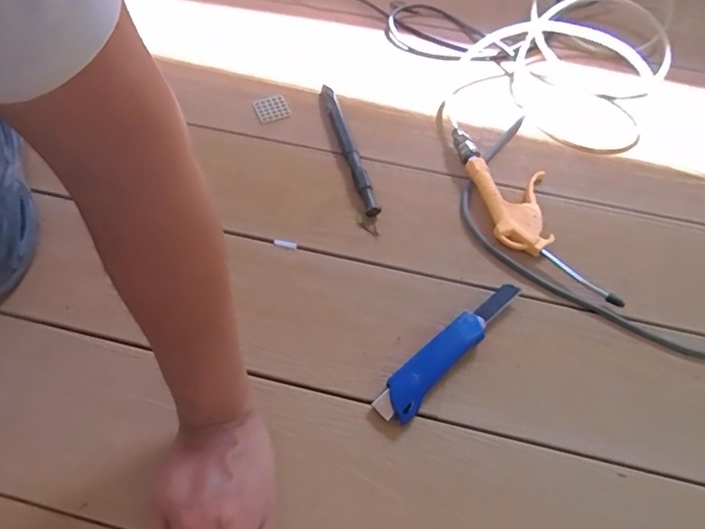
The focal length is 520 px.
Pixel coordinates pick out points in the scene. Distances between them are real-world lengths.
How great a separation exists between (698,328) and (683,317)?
0.057 ft

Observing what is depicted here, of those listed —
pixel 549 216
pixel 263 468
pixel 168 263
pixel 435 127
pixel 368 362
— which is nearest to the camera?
pixel 168 263

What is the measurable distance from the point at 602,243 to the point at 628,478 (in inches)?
9.74

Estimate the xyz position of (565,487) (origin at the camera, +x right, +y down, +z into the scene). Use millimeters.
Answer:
(185, 194, 454)

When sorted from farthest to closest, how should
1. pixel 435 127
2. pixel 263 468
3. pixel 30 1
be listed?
pixel 435 127 → pixel 263 468 → pixel 30 1

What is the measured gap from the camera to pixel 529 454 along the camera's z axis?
1.535ft

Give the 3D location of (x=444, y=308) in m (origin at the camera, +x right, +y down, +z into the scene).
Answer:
(0.096, 0.046, 0.547)

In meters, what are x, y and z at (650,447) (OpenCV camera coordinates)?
(0.270, 0.166, 0.473)

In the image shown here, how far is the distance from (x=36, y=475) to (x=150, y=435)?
98 millimetres

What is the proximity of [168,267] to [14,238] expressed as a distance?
0.339 m

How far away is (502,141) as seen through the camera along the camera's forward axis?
26.85 inches

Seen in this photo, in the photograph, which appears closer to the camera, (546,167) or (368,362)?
(368,362)

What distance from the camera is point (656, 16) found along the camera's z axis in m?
0.780

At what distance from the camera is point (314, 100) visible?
0.701 meters

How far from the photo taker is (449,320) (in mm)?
538

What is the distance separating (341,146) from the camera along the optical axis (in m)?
0.651

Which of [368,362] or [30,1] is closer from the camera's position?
[30,1]

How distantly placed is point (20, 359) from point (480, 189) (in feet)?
1.703

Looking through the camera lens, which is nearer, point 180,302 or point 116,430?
point 180,302

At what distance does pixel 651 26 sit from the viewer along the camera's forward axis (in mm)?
769

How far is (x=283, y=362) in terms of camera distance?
506 mm

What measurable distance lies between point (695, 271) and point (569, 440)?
0.253 meters

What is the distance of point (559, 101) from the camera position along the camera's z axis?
736 millimetres
